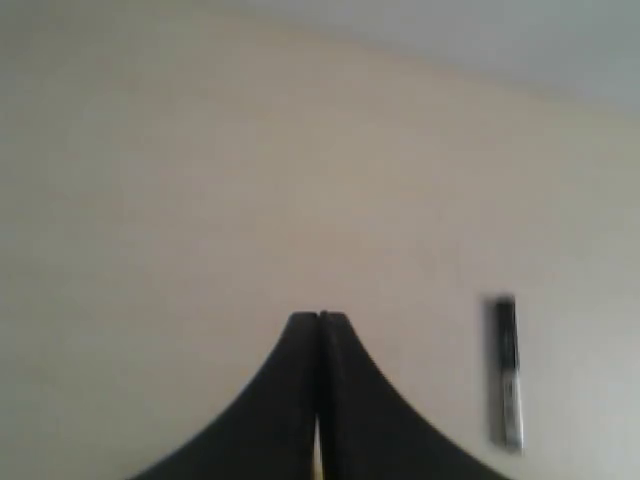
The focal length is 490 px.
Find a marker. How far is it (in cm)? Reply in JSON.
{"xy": [505, 304], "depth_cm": 47.4}
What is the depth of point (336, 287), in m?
0.43
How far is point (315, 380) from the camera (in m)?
0.09
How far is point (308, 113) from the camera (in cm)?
49.9
